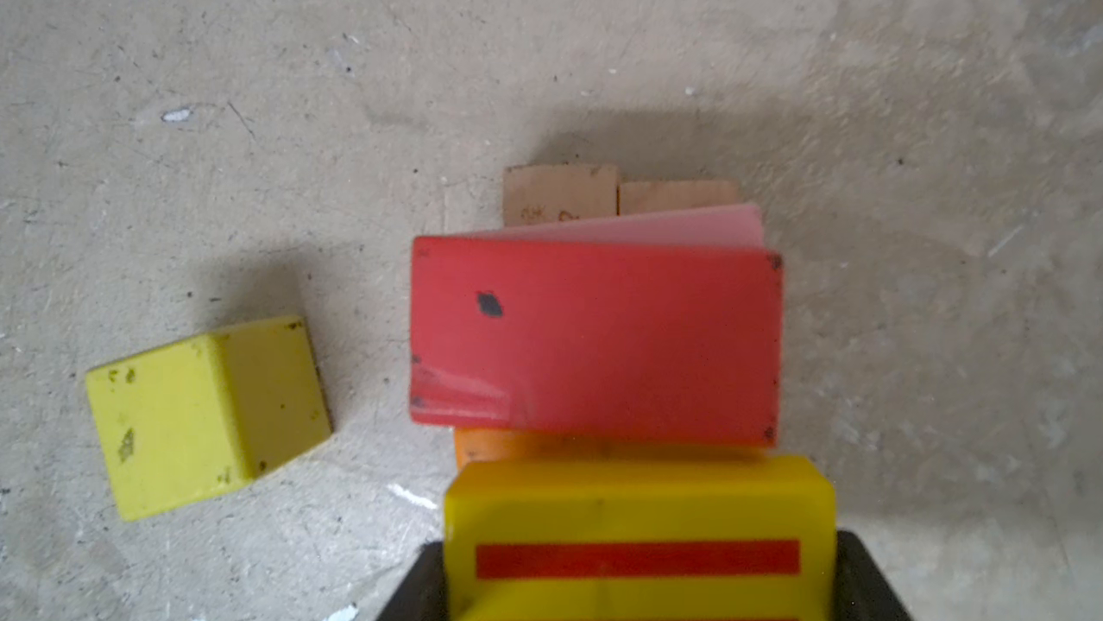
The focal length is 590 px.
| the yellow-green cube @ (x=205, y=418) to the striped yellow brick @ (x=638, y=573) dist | 89mm |
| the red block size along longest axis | 60mm |
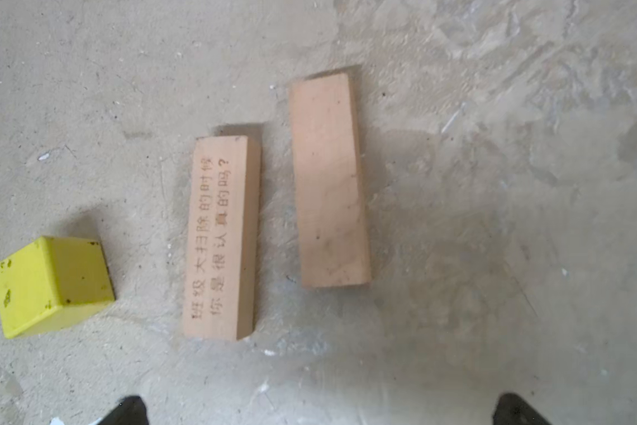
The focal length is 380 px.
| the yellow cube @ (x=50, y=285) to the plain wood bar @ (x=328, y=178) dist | 115mm |
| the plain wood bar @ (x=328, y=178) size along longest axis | 75mm |
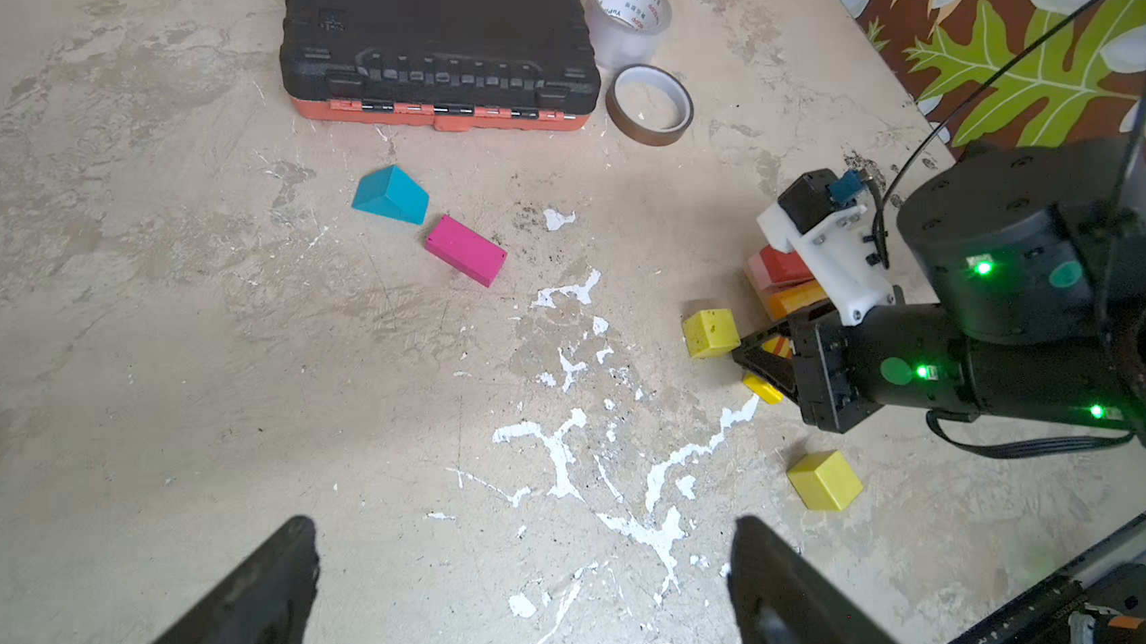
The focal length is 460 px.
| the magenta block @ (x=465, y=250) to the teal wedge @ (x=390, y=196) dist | 69mm |
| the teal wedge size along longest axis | 56mm |
